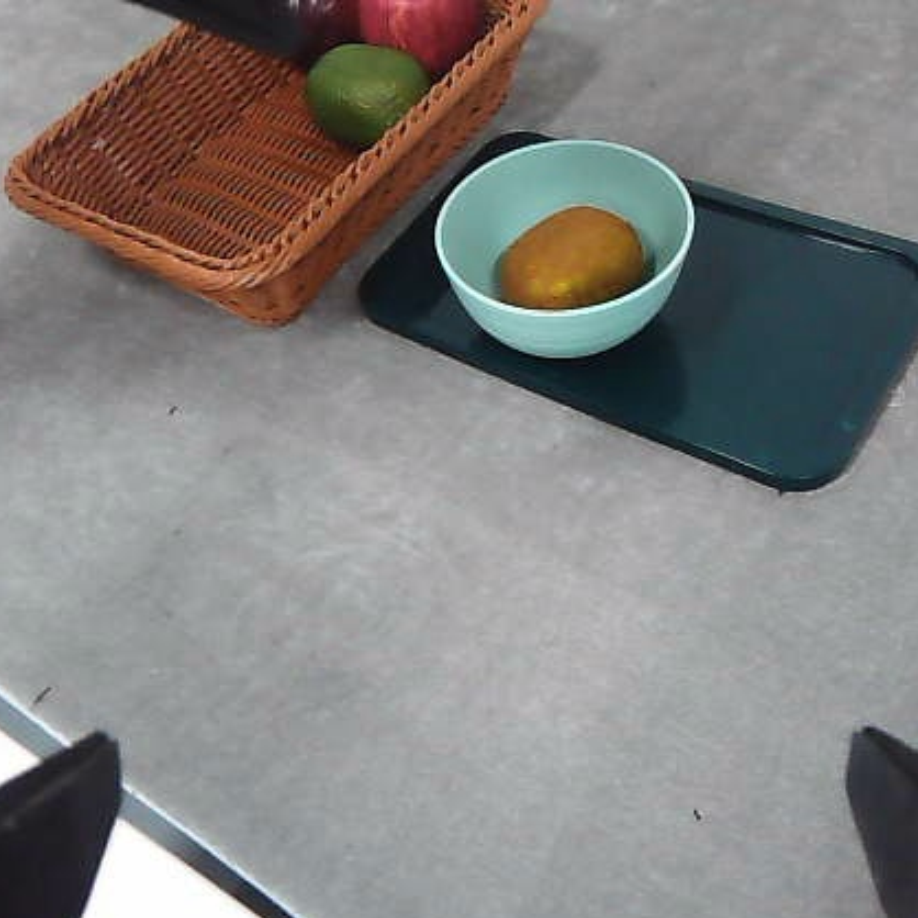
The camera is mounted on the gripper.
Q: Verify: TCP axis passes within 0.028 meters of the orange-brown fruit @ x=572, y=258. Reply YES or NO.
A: NO
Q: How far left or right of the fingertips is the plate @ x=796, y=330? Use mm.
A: Around 150 millimeters to the right.
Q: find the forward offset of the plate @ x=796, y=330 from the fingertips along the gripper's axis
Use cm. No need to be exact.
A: Around 38 centimeters to go.
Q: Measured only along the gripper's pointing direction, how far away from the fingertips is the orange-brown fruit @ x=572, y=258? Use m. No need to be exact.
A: Around 0.37 meters forward.
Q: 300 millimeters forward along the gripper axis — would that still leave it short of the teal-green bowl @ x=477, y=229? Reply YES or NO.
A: YES
